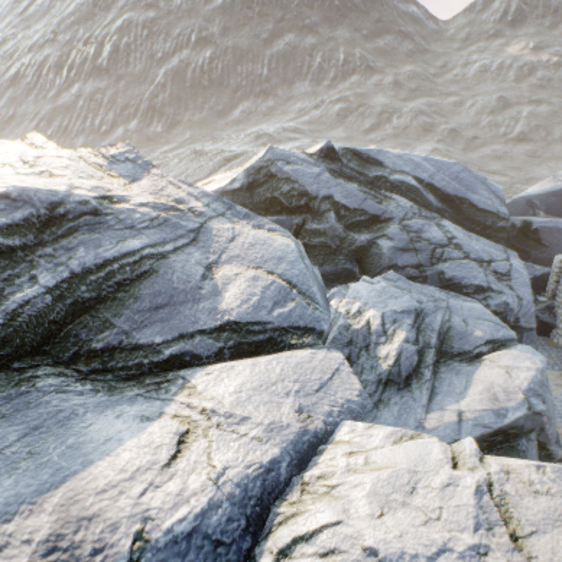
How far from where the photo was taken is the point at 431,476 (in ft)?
18.5

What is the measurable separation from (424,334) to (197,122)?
237ft

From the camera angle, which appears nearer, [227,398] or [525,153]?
[227,398]

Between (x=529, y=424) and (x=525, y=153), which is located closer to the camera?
(x=529, y=424)

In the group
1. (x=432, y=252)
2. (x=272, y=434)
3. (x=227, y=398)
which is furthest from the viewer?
(x=432, y=252)

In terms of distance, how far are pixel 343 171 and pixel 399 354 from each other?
36.4 ft

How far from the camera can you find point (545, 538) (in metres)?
4.81

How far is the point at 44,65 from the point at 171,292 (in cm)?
9151

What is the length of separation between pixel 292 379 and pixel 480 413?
185 inches

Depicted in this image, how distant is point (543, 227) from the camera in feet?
70.6

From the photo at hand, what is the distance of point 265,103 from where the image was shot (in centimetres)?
8003

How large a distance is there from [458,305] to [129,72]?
83.0 metres

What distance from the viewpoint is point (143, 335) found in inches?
355

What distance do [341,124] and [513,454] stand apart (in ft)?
212

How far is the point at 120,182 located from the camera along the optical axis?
13.6 m

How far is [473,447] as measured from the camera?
6007 mm

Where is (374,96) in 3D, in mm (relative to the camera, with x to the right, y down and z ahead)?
(14290, -27714, 76823)

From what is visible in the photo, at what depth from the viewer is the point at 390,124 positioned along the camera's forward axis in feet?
220

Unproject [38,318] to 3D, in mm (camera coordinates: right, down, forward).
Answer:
(-4526, 727, 8450)

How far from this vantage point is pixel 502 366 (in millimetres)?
11612

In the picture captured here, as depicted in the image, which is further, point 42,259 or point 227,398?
point 42,259

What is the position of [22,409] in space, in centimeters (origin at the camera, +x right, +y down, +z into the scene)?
(-405, 202, 688)

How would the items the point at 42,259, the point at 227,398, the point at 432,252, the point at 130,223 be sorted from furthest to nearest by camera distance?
the point at 432,252, the point at 130,223, the point at 42,259, the point at 227,398
